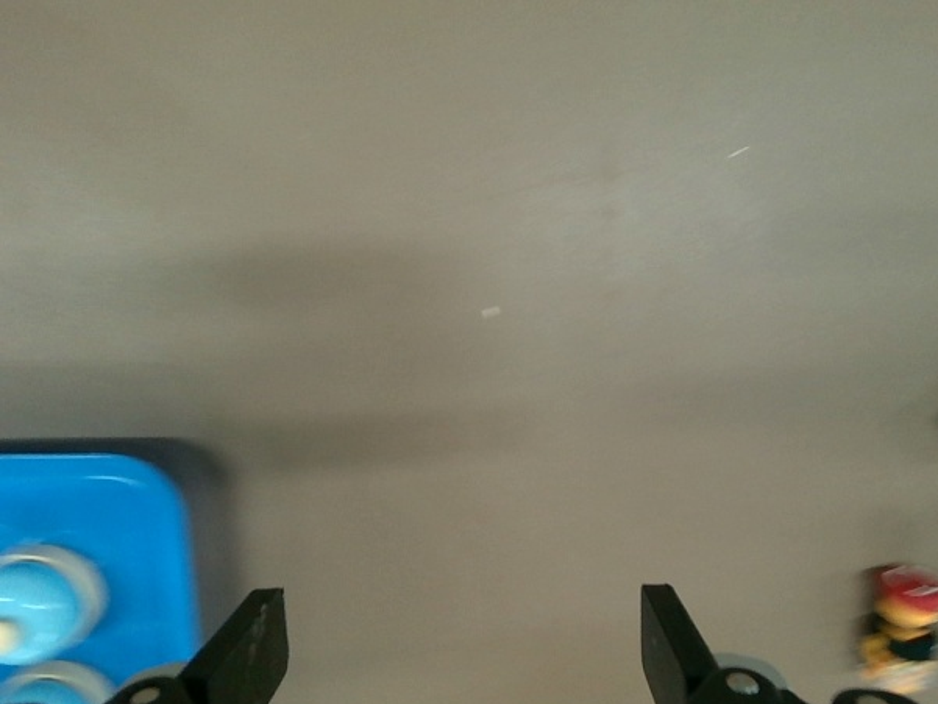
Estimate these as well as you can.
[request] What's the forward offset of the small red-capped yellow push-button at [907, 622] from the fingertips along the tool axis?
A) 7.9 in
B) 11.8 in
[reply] A)
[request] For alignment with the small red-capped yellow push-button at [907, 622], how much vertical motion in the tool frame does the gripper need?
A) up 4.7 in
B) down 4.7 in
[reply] B)
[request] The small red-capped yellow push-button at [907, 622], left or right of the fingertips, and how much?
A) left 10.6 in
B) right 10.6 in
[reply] B)
